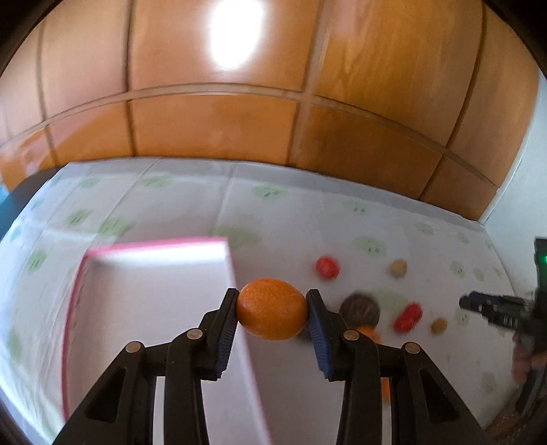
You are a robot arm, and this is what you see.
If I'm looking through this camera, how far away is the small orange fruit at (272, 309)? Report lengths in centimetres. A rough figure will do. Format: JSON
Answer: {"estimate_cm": 10}
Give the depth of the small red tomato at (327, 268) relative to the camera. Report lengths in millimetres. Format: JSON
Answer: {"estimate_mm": 248}
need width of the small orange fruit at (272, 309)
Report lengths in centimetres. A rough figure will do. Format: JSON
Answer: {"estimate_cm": 4}
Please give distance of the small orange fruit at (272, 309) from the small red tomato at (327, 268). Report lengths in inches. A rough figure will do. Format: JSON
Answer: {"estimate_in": 7}
